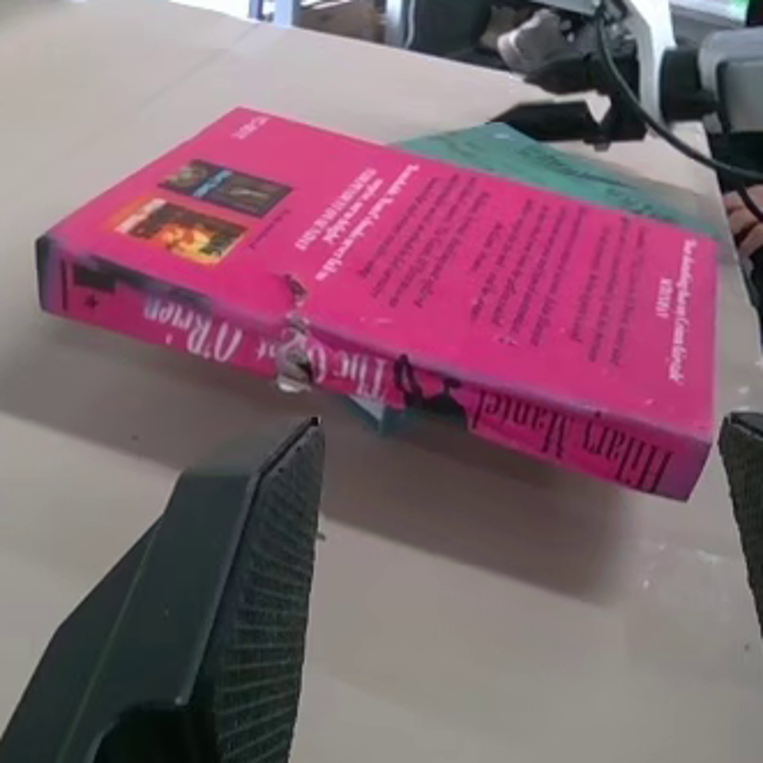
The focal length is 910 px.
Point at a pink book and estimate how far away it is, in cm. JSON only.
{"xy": [289, 252], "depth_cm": 31.8}
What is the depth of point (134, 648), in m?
0.063
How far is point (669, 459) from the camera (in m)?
0.270
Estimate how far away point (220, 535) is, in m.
0.072
